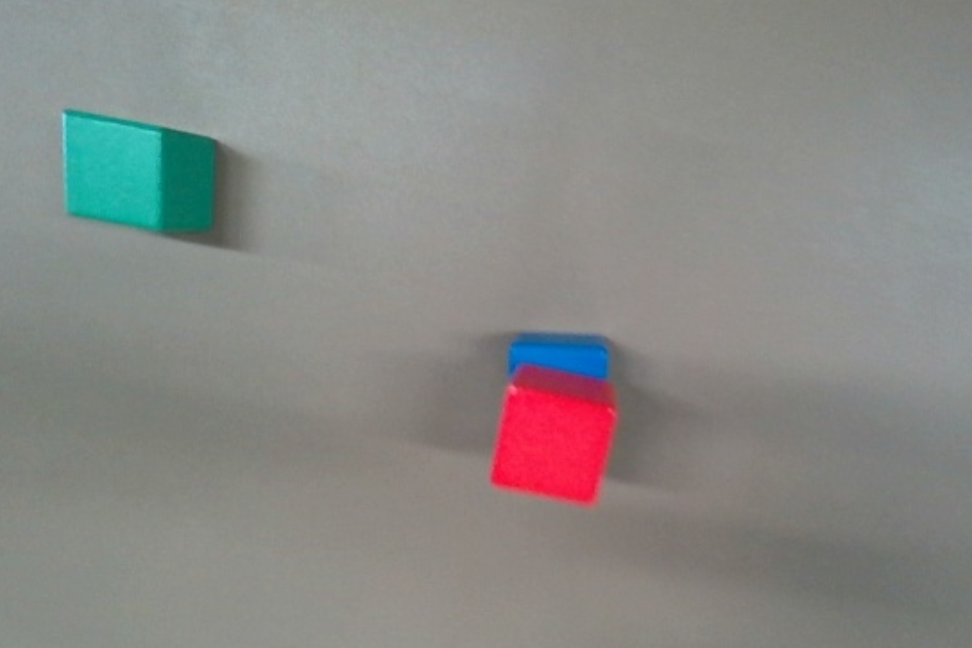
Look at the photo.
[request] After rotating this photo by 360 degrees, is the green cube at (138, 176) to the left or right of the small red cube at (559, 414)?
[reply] Left.
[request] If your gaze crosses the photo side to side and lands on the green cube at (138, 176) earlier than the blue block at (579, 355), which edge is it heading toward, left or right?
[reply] Right.
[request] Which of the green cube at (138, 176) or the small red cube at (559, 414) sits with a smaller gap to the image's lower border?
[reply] The small red cube.
